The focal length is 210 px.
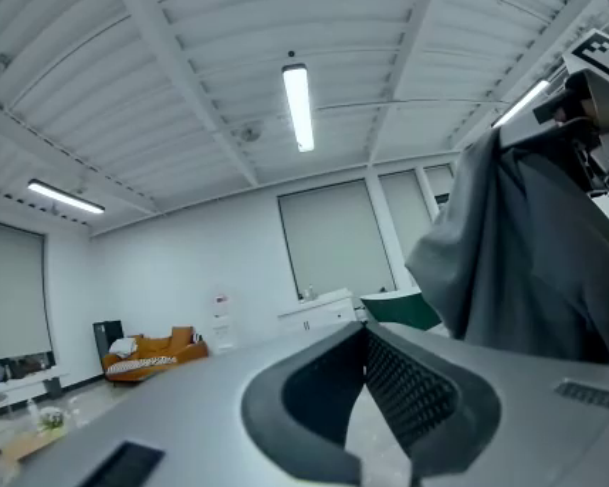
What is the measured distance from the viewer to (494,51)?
1.154 meters

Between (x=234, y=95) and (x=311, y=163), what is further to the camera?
(x=311, y=163)

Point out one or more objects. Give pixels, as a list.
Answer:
- cloth (541, 256)

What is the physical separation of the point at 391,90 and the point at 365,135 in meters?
0.951

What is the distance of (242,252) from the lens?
11.370 ft

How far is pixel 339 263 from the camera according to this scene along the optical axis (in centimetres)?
338.9

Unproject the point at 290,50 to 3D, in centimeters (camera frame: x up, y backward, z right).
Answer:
(154.3, -137.6, -20.5)

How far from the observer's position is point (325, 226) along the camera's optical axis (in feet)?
11.440

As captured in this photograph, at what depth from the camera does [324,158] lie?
3215 millimetres

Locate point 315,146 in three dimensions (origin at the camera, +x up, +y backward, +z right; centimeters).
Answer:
(136.3, -286.8, 12.1)

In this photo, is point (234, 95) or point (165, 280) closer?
point (234, 95)

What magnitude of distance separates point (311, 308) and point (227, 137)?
2248 mm

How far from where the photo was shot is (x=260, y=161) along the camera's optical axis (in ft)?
9.827

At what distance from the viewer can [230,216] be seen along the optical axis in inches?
140.30

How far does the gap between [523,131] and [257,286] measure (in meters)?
3.466

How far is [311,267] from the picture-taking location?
3.418 metres

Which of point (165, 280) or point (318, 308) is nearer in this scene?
point (318, 308)

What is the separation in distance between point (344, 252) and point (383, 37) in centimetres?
287.1
